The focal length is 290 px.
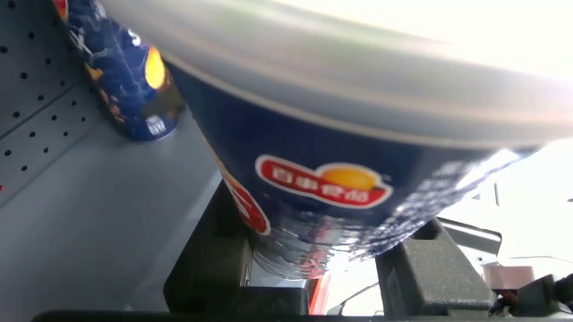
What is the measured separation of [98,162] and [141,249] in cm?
11.9

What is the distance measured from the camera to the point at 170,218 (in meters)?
0.276

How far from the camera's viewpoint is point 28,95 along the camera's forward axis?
0.263 m

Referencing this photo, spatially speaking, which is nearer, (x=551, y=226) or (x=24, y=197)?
(x=24, y=197)

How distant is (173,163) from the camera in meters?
0.316

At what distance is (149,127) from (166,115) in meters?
0.021

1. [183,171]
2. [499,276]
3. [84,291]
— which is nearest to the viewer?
[84,291]

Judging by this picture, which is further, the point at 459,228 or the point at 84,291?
the point at 459,228

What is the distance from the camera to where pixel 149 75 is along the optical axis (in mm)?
267

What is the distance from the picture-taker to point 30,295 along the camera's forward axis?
22.9 cm

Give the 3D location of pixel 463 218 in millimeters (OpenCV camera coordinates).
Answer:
(301, 92, 492)

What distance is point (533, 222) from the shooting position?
0.502 meters

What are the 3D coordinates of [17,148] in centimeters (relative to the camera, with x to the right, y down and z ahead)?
(-25.0, -1.5, 26.9)

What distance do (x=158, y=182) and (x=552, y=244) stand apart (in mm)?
607

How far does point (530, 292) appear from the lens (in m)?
0.330

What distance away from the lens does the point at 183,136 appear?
341 mm

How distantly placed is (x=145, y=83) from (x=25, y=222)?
168 mm

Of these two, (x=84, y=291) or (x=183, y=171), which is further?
(x=183, y=171)

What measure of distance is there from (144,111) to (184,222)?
4.64 inches

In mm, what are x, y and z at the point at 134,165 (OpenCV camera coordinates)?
(-161, 0, 310)

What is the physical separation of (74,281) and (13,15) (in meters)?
0.221

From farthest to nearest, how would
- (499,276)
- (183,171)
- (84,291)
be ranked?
(499,276), (183,171), (84,291)

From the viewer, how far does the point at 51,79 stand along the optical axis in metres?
0.278
